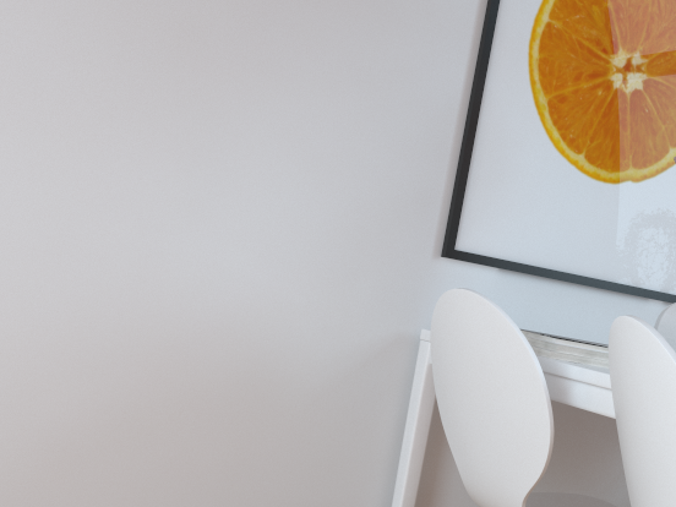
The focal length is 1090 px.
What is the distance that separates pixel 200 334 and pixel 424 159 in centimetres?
63

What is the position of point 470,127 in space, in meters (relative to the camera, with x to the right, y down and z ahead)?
(0.29, -0.28, 2.40)

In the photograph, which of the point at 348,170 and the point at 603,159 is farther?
the point at 603,159

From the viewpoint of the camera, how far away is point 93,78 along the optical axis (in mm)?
2041

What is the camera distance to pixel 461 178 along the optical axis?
7.86ft

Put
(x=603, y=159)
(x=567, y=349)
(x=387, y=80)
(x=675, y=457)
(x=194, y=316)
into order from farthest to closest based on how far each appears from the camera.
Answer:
(x=603, y=159) → (x=387, y=80) → (x=194, y=316) → (x=567, y=349) → (x=675, y=457)

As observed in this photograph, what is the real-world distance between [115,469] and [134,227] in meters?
0.48

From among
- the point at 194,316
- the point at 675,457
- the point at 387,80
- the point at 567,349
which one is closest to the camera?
the point at 675,457

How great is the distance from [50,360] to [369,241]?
0.71 m

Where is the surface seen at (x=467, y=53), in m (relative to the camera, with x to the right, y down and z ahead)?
(0.28, -0.44, 2.40)

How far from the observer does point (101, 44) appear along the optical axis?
2.04m

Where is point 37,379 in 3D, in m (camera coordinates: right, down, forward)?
(-0.57, 0.24, 2.03)

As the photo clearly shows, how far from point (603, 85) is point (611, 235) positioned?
1.16 feet

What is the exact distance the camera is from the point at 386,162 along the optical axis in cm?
233

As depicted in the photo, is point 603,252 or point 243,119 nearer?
point 243,119

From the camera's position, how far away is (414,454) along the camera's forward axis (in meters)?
2.33

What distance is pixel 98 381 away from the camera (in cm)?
208

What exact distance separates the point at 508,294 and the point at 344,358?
434 mm

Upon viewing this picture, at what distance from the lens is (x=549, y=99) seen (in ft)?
8.18

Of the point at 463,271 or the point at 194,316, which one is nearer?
the point at 194,316

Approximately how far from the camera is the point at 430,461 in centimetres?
242

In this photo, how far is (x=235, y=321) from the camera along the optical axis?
2.20 meters

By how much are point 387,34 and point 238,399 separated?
32.6 inches
